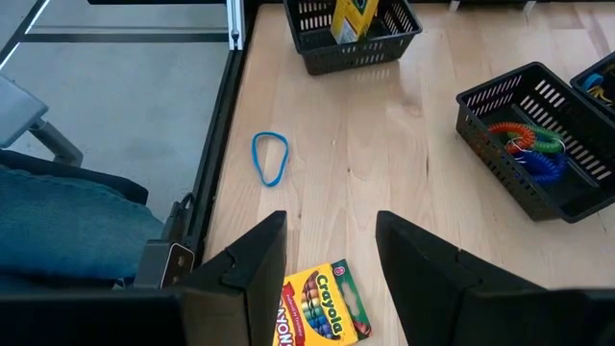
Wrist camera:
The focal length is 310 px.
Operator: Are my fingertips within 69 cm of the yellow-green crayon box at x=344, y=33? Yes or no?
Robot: yes
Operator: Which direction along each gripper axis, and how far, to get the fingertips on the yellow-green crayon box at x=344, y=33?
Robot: 4.0 cm to the right; 8.2 cm up; 35.3 cm forward
